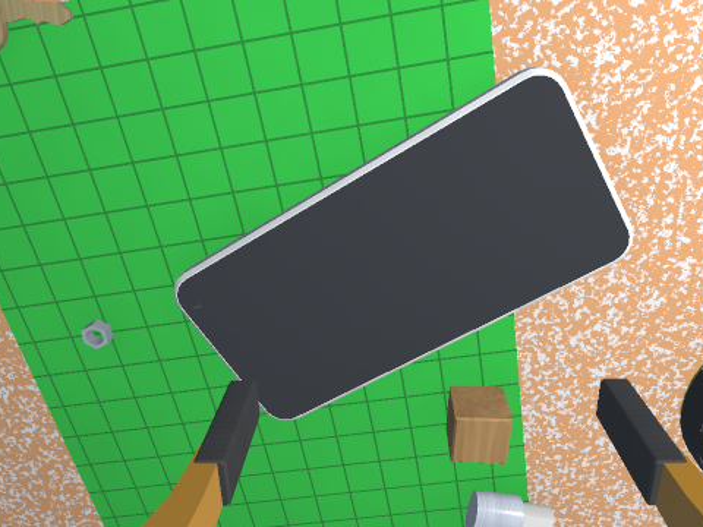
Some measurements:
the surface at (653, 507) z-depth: 25.9 centimetres
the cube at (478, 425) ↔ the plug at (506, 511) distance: 5.7 centimetres
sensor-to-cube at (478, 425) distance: 21.9 centimetres
